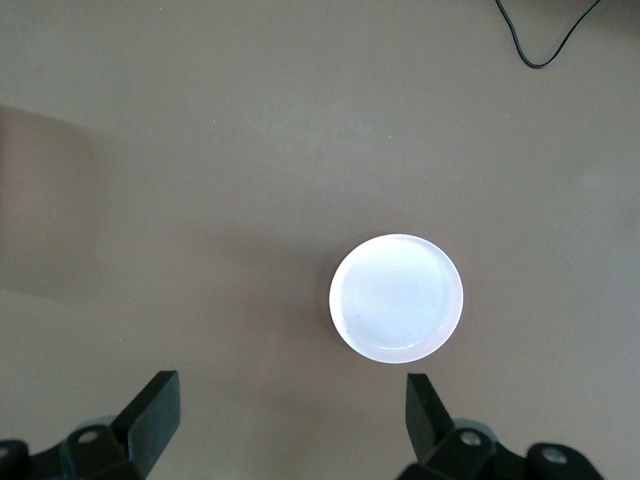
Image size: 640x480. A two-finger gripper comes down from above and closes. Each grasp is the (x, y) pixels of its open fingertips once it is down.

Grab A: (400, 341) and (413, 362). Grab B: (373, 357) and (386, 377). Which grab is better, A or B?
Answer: A

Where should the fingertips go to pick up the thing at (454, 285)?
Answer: [[399, 374], [402, 330]]

